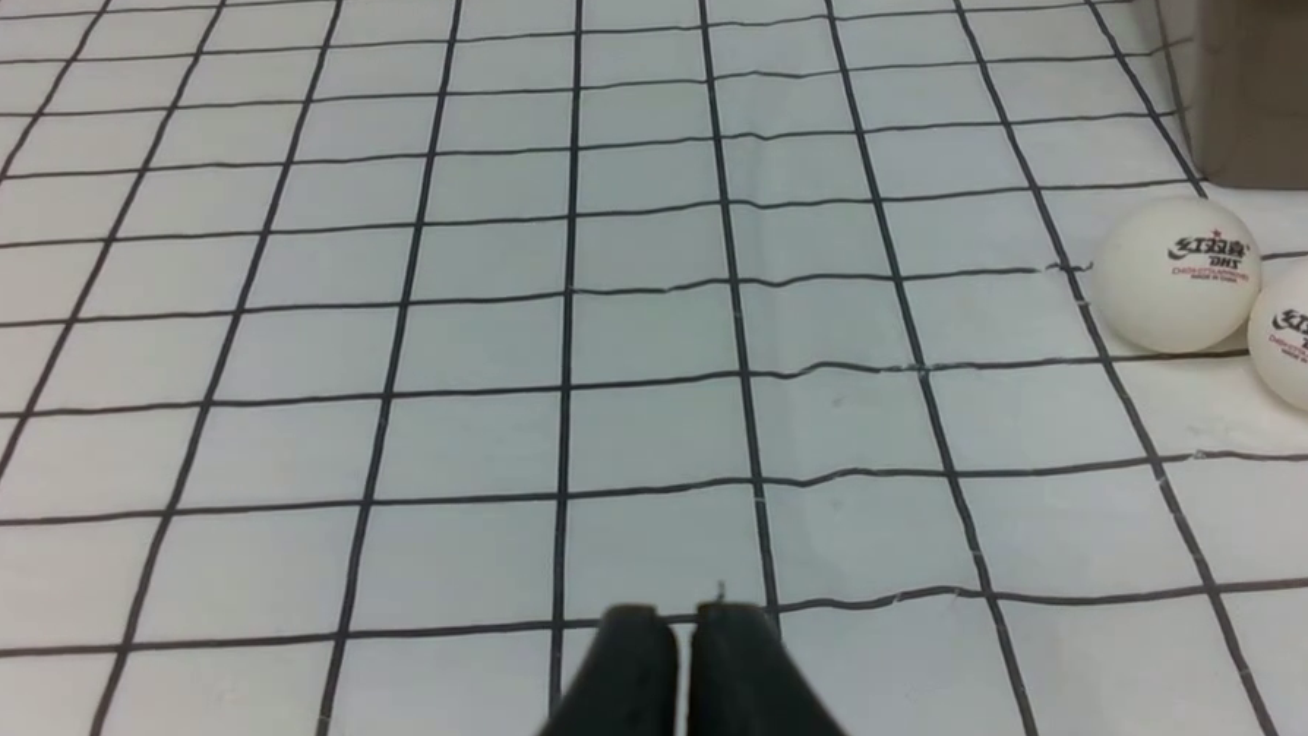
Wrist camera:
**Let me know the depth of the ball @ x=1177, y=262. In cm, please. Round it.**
32

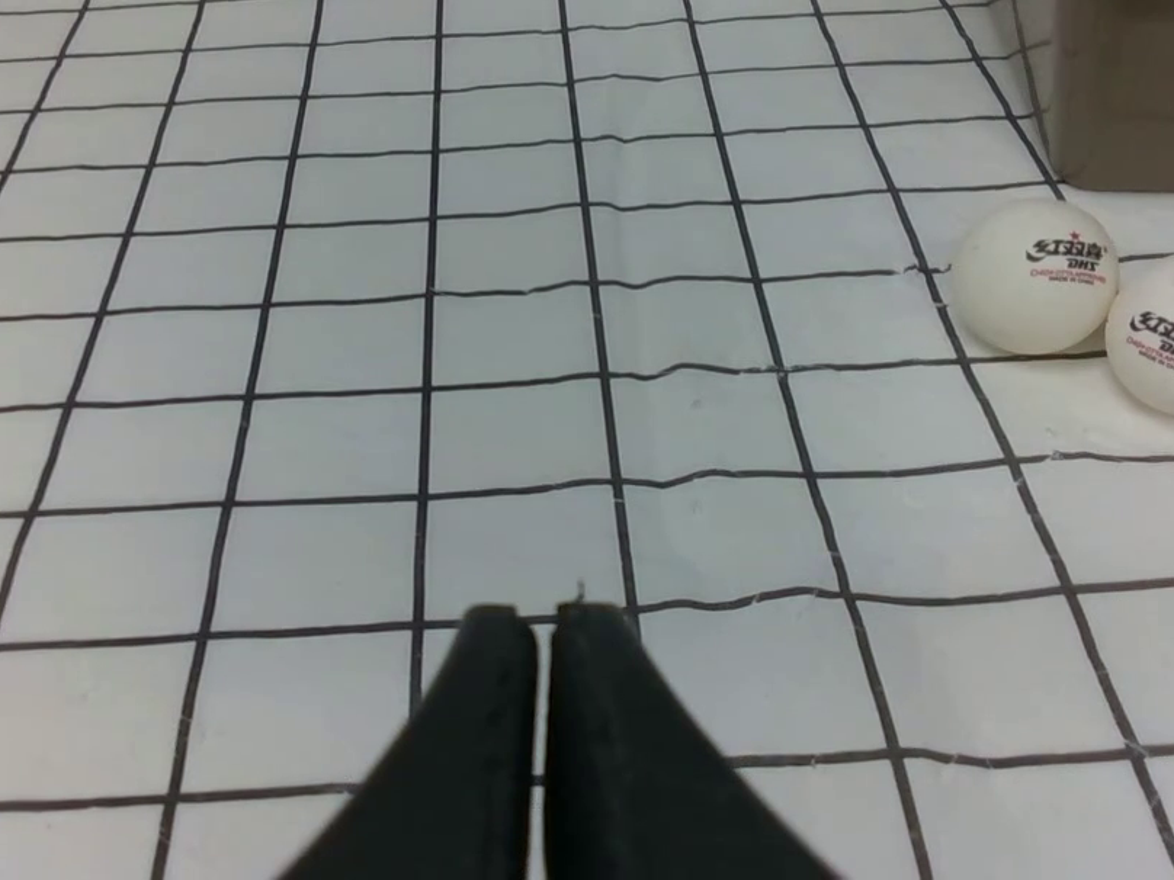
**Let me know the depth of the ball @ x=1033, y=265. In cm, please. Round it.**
32

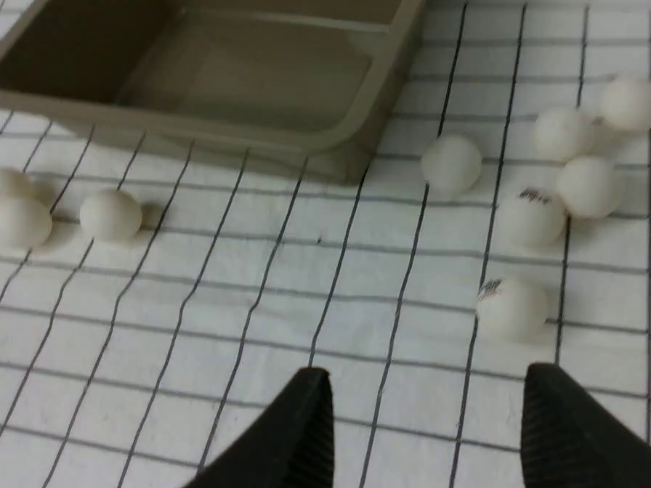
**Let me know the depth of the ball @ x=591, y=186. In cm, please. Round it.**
39

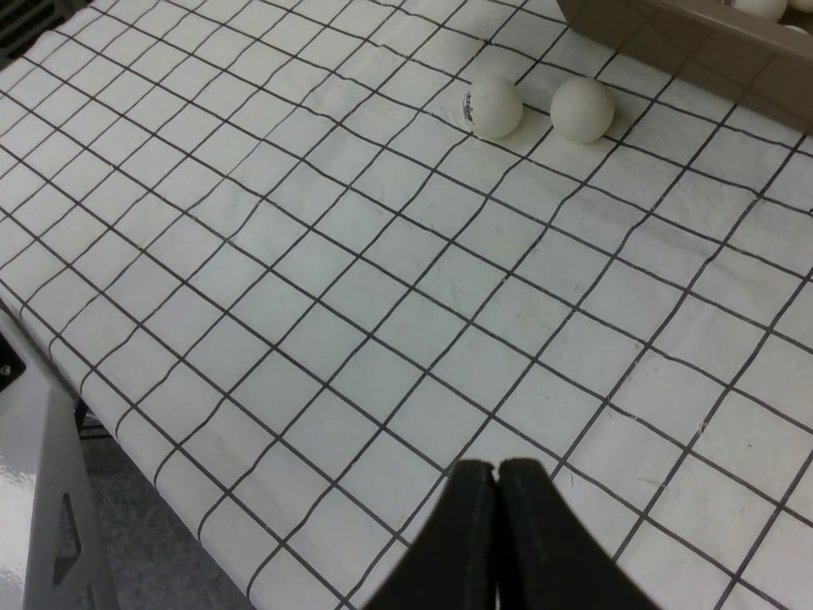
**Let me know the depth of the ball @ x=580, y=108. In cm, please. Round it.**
49

